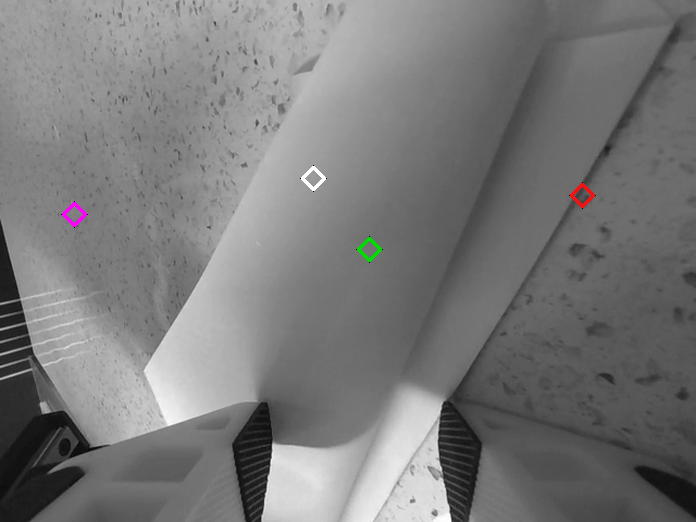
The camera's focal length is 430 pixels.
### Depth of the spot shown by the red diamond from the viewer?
roughly 66 millimetres

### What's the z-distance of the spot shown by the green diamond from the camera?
roughly 85 millimetres

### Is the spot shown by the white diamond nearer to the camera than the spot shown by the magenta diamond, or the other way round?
the spot shown by the white diamond

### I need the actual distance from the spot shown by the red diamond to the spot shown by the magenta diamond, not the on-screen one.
roughly 303 millimetres

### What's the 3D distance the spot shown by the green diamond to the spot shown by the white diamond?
roughly 18 millimetres

